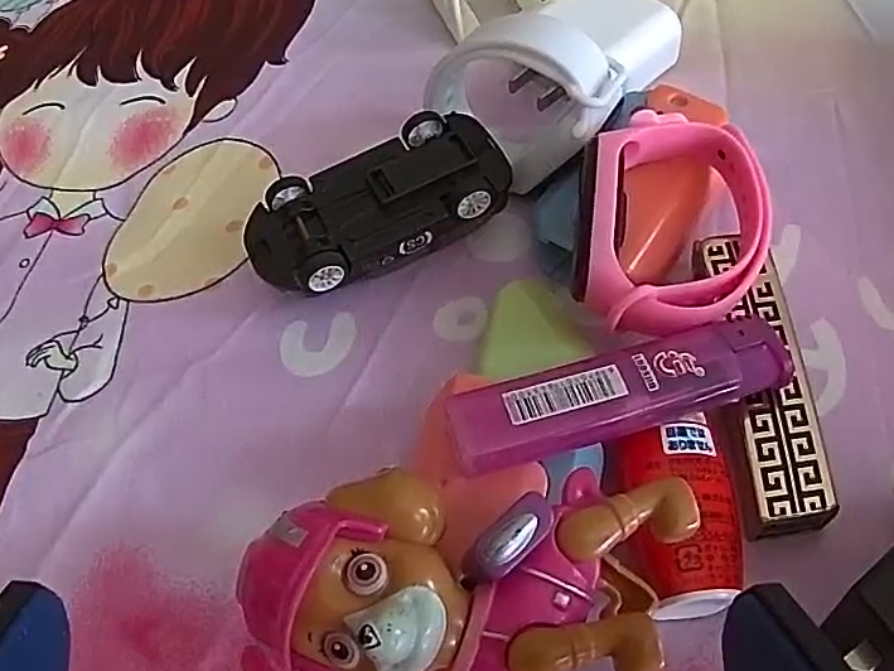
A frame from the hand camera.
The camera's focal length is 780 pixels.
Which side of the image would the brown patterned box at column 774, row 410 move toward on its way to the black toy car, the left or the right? left
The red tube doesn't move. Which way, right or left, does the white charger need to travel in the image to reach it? right
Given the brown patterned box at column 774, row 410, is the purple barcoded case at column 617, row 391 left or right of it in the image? left
